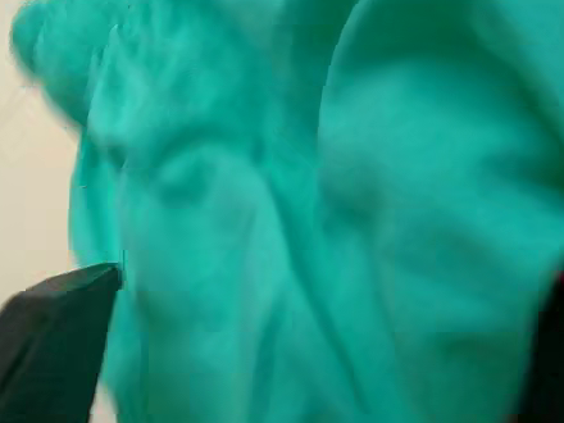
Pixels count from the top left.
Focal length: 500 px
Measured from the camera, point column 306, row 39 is 3.7 inches away.
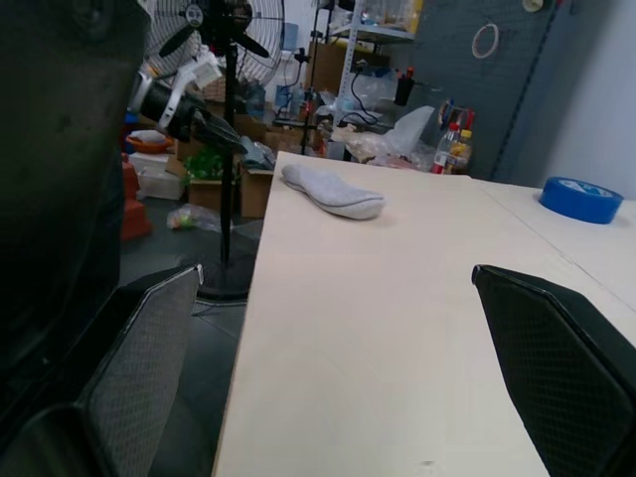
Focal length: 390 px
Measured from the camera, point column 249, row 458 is 8.1 inches away.
